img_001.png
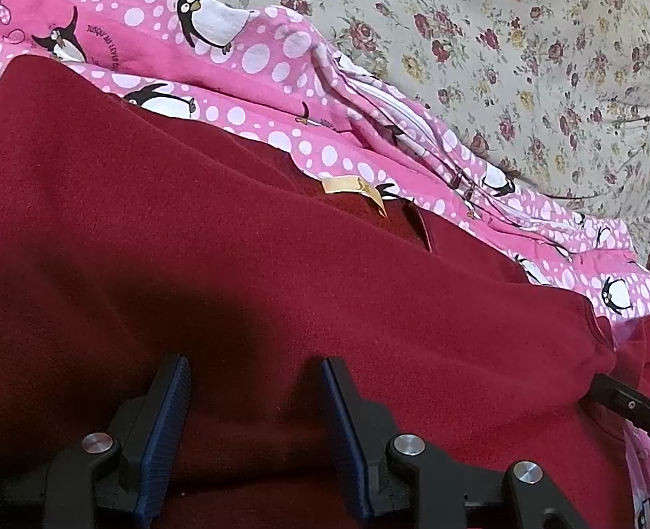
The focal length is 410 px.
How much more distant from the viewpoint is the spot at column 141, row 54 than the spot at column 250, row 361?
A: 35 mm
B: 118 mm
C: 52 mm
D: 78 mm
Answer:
B
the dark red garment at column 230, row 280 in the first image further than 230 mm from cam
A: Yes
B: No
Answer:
B
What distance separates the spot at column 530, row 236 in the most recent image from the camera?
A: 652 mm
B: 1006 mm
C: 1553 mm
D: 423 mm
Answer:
D
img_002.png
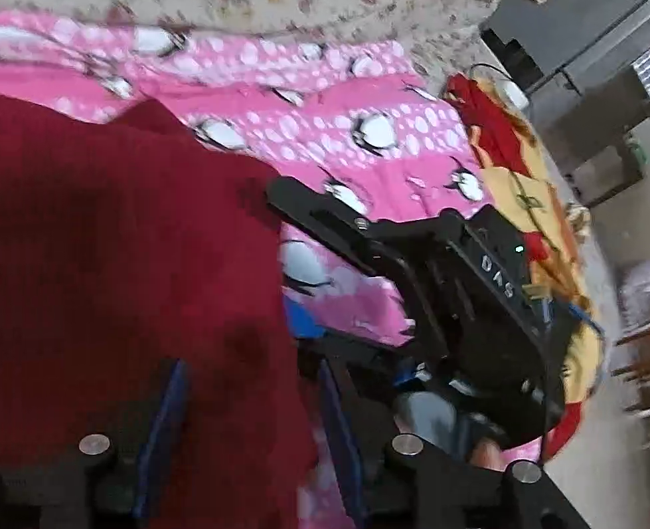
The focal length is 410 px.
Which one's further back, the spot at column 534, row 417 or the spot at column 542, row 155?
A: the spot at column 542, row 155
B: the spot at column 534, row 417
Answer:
A
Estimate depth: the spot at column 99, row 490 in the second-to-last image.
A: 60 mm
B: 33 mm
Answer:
A
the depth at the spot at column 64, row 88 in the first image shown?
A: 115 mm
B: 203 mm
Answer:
A
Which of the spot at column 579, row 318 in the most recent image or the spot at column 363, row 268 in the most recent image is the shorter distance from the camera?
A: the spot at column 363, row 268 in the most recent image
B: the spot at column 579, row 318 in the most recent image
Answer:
A
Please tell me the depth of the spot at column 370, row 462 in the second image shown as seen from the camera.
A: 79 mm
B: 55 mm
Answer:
A
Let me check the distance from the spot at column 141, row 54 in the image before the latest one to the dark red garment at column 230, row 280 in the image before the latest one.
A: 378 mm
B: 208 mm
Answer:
B
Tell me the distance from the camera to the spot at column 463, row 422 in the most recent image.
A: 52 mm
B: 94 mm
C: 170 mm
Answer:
C
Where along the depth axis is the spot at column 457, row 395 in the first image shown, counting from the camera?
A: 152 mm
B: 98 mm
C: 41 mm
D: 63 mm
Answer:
A
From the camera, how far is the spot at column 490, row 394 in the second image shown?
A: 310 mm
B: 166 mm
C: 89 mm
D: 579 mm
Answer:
B
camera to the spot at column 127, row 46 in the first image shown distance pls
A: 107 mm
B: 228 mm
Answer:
B
